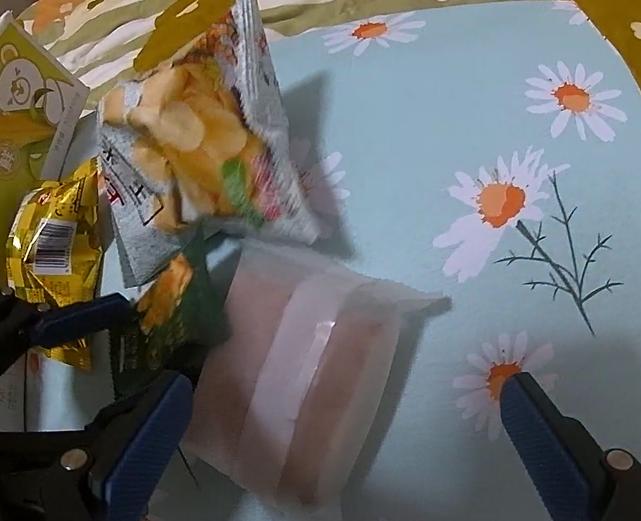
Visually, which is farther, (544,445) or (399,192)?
(399,192)

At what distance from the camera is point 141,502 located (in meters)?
0.072

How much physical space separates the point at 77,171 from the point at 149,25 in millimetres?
672

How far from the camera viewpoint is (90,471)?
0.064m

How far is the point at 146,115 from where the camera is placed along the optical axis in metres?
0.134

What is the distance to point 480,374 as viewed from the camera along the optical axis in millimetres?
136

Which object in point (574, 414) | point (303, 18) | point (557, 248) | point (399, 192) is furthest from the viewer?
point (303, 18)

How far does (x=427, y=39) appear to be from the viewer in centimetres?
19.7

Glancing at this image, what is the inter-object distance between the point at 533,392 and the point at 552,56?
181mm

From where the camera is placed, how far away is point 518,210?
0.489ft

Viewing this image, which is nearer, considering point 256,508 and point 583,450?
point 583,450

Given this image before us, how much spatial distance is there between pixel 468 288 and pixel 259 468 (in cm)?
10.4

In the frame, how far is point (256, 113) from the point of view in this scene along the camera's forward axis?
14.4 cm

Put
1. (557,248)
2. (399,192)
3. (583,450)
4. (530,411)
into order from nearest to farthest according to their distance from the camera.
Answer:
(583,450)
(530,411)
(557,248)
(399,192)

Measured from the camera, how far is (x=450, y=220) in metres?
0.158

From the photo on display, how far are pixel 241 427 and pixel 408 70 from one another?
0.190 m

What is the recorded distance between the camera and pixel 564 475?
65 millimetres

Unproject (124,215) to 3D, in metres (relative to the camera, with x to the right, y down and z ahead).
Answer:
(-0.100, -0.023, 0.180)

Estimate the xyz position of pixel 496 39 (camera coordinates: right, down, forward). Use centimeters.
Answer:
(9.9, -12.8, 18.2)

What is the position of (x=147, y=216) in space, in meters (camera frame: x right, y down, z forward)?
(-0.081, -0.021, 0.170)

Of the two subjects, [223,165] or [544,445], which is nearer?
[544,445]

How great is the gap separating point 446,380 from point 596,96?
160 millimetres

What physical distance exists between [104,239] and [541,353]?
0.247m
